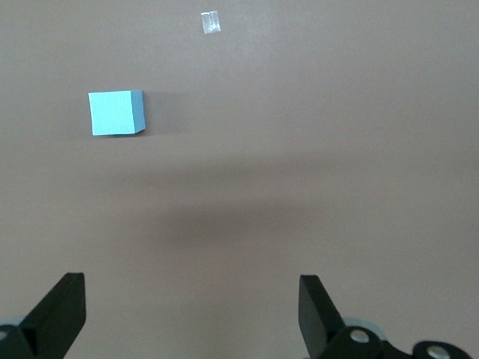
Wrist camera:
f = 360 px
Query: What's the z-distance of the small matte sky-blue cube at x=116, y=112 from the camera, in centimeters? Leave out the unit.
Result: 50.3
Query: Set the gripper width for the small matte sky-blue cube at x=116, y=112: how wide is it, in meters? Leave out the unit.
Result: 0.074
